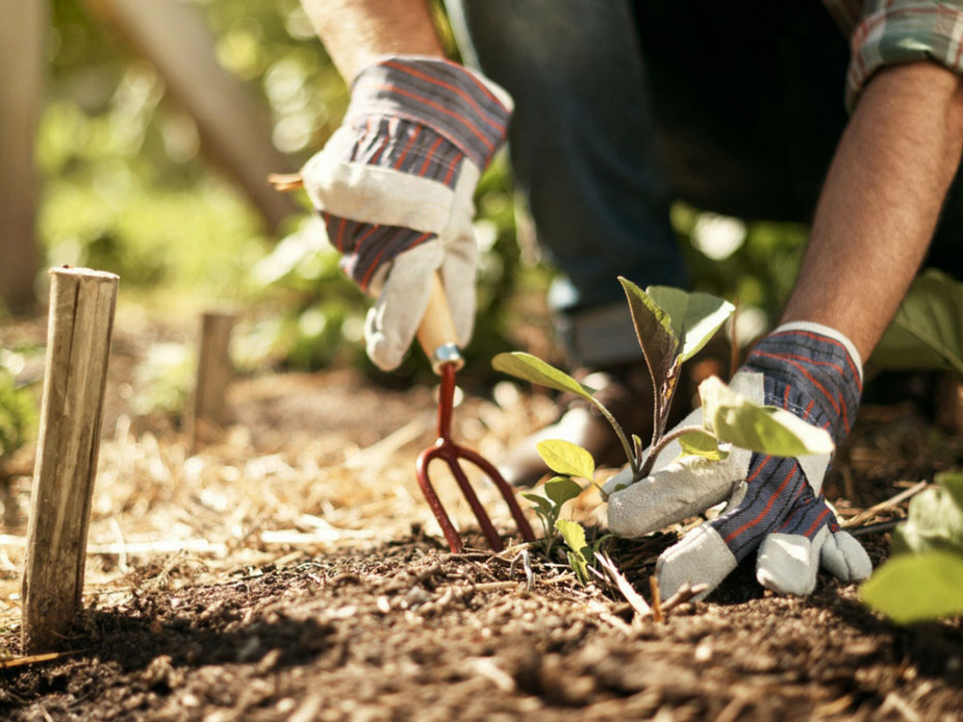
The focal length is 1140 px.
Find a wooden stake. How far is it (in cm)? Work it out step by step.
Position in the image: (68, 449)
Opposite edges: (45, 647), (87, 272)
Size in pixels = √((87 - 45)² + (647 - 272)²) = 377 px
True size ≈ 21.4 cm
Depth = focal length · true size / size in pixels = 1140 · 21.4 / 377 = 64.7 cm
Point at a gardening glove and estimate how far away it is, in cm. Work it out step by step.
Position in the image: (409, 190)
Opposite edges: (388, 367), (424, 58)
Size in pixels = √((424 - 388)² + (367 - 58)²) = 311 px
True size ≈ 21.5 cm
Depth = focal length · true size / size in pixels = 1140 · 21.5 / 311 = 78.8 cm
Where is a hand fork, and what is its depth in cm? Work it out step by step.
Position in the image: (446, 444)
Opposite edges: (433, 278), (493, 548)
Size in pixels = √((493 - 433)² + (548 - 278)²) = 277 px
True size ≈ 19.3 cm
Depth = focal length · true size / size in pixels = 1140 · 19.3 / 277 = 79.4 cm
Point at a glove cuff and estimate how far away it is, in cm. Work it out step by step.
Position in the image: (434, 102)
Opposite edges: (356, 79), (505, 123)
Size in pixels = √((505 - 356)² + (123 - 79)²) = 155 px
True size ≈ 10.8 cm
Depth = focal length · true size / size in pixels = 1140 · 10.8 / 155 = 79.4 cm
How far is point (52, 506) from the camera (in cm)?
64.8
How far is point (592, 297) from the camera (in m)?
1.06
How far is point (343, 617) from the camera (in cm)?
61.6
